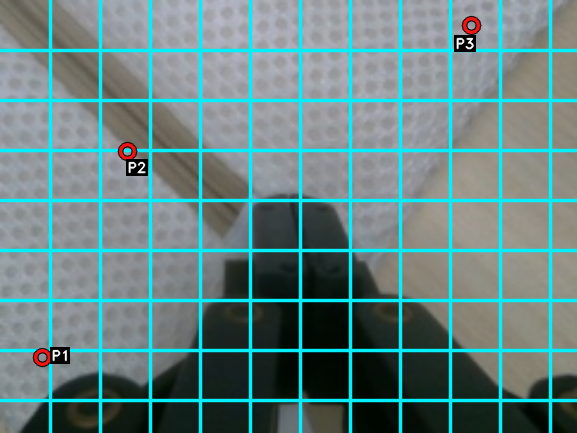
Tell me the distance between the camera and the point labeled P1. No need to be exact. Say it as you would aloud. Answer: Eighty-seven millimetres
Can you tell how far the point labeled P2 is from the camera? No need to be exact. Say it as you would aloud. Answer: Ninety-three millimetres
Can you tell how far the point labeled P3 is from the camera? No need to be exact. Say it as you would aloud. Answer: Ninety-eight millimetres
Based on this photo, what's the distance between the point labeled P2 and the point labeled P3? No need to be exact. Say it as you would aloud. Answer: Seventy-four millimetres
